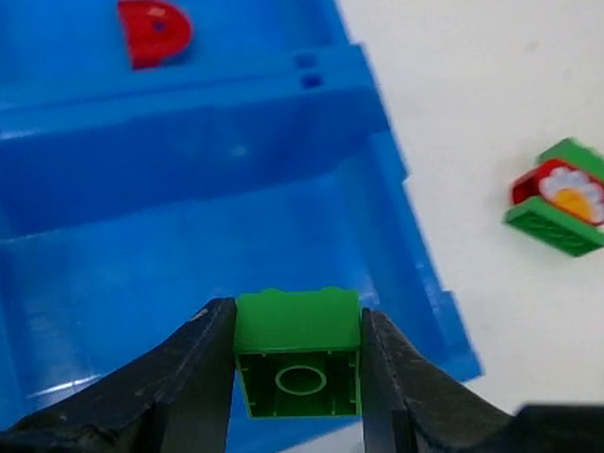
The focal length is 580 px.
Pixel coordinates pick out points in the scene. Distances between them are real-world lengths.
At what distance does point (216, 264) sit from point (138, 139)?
106 mm

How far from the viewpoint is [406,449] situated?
0.214 ft

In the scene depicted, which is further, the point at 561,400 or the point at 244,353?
the point at 561,400

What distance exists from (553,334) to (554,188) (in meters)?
0.100

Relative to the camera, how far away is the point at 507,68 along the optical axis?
453 millimetres

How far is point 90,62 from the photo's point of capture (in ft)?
1.166

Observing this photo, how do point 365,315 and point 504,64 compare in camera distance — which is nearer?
point 365,315

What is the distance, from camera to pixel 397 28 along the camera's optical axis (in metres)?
0.434

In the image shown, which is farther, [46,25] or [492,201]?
[492,201]

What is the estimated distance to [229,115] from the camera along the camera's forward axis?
0.849 feet

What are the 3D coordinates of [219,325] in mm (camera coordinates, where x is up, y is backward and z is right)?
(-22, -128, -18)

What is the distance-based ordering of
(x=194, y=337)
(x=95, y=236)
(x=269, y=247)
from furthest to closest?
(x=269, y=247), (x=95, y=236), (x=194, y=337)

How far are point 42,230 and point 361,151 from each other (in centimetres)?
18.3

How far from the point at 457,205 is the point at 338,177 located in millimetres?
89

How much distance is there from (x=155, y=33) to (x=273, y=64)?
127 millimetres

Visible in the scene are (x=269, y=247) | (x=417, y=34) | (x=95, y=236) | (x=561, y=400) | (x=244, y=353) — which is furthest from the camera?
(x=417, y=34)

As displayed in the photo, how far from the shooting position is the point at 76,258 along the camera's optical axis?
12.48 inches

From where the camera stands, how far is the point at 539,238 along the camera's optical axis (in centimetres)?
40.8

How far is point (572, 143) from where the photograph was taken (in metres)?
0.406

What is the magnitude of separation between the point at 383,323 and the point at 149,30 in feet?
0.938

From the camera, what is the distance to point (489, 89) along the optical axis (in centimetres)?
44.1

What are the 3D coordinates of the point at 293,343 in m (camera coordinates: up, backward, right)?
(-0.028, -0.141, -0.002)

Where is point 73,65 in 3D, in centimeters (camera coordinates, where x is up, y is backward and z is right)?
(9.5, -35.2, -13.5)
